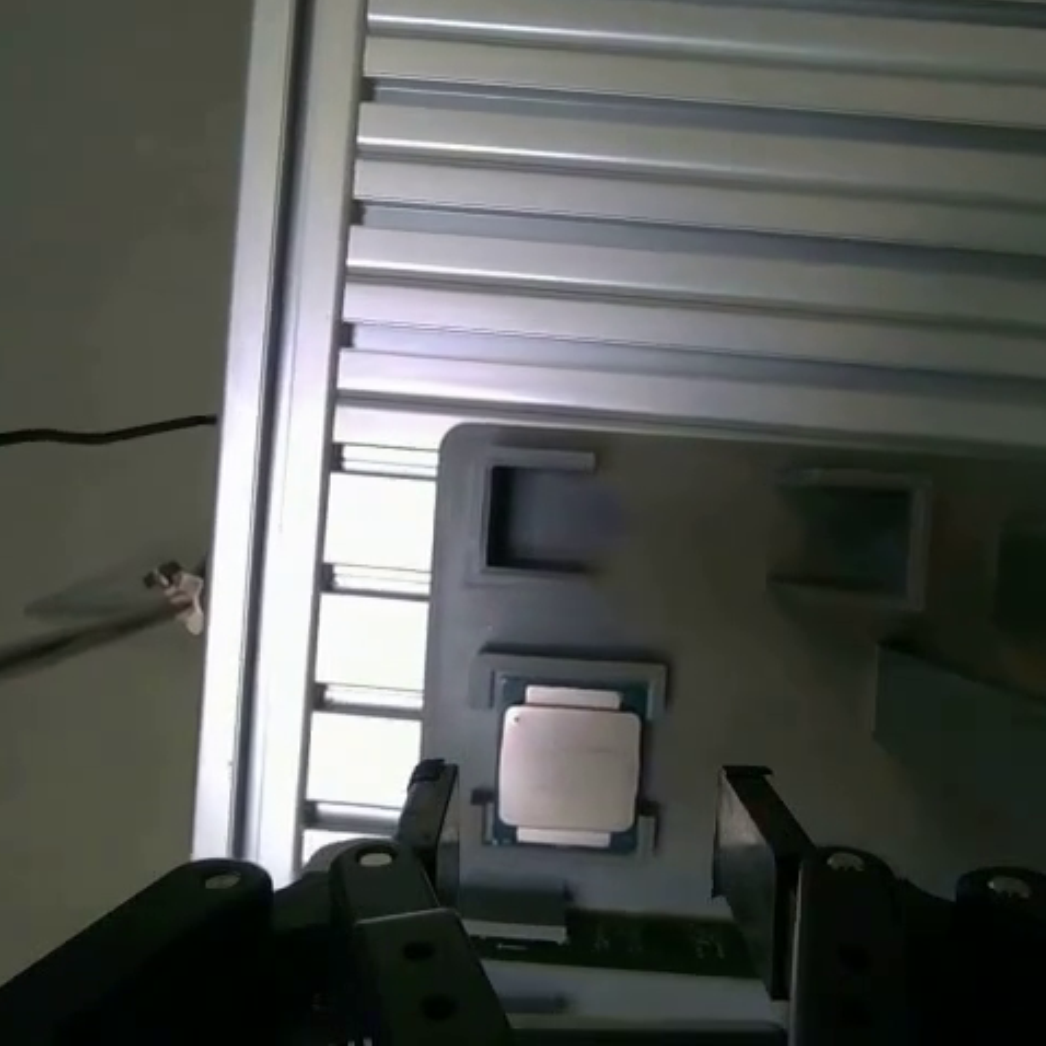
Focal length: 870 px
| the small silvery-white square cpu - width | 0.042 metres |
